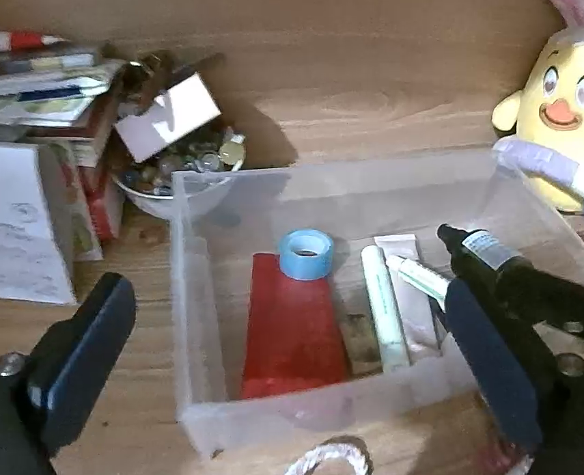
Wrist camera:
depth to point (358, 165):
11.2 in.
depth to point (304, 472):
8.2 in.
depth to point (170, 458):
8.2 in.
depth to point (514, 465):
8.0 in.
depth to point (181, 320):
7.4 in.
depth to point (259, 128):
14.9 in.
